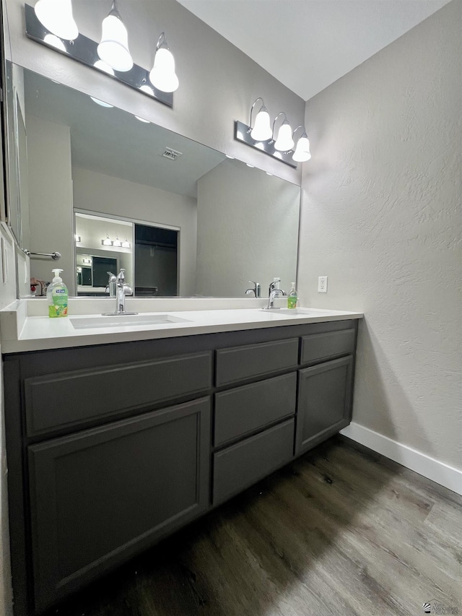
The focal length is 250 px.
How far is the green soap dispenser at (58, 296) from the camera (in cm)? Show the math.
Edge pixels: (57, 268), (57, 318)
Real size: about 20.5 cm
Apparent size = 318 - 268 = 50 px
Depth = focal length * real size / apparent size = 250 * 20.5 / 50 = 102.5 cm
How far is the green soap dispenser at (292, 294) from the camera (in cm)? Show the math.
Edge pixels: (292, 282), (292, 309)
Real size: about 20.0 cm
Apparent size = 309 - 282 = 27 px
Depth = focal length * real size / apparent size = 250 * 20.0 / 27 = 185.2 cm
